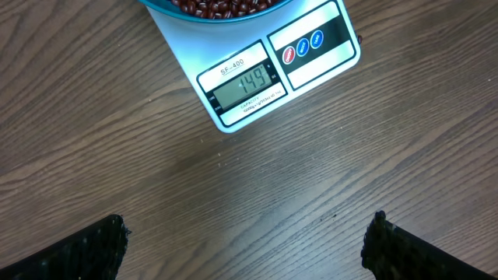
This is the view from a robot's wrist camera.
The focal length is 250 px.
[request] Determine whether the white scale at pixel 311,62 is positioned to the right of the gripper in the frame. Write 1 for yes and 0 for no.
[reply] 1
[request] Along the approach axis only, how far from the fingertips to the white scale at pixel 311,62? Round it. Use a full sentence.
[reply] Ignoring sideways offset, the white scale at pixel 311,62 is ahead of the fingertips along the approach axis by 7 in.
